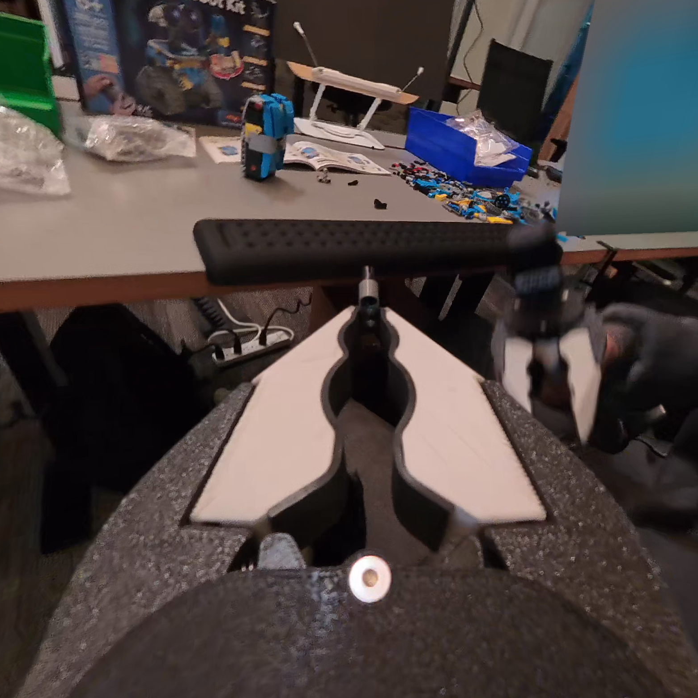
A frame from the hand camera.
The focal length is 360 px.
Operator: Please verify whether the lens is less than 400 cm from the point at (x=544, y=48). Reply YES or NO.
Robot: NO.
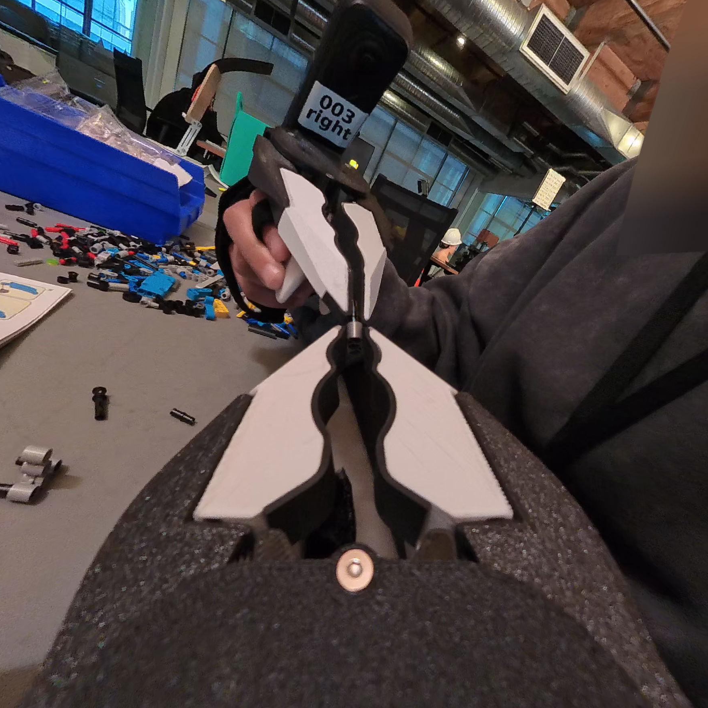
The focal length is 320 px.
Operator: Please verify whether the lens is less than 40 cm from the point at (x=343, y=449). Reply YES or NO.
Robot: YES.
